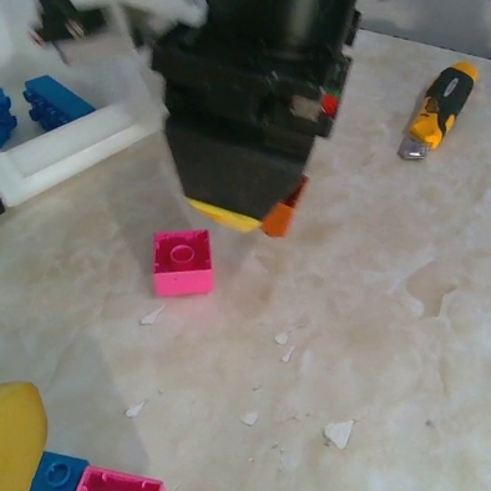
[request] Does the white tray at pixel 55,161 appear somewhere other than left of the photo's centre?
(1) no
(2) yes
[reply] 1
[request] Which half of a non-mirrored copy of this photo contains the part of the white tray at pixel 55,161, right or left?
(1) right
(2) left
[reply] 2
